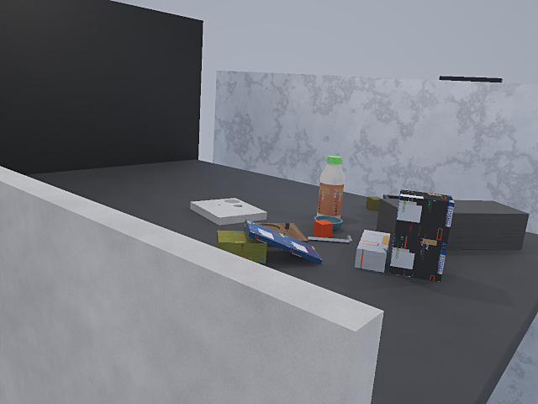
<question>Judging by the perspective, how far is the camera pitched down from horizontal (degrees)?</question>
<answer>14</answer>
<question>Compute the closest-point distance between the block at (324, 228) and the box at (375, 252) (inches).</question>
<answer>3</answer>
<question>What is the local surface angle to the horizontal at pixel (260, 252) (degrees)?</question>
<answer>90</answer>
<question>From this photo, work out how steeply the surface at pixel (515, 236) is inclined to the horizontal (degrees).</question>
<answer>90</answer>
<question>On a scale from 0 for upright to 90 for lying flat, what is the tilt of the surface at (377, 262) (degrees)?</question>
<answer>0</answer>
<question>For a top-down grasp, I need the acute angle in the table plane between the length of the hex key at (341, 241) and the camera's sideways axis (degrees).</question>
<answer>2</answer>
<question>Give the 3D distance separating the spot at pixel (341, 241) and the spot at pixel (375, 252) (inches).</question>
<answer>5</answer>
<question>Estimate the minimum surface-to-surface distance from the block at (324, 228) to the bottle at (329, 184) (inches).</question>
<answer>3</answer>
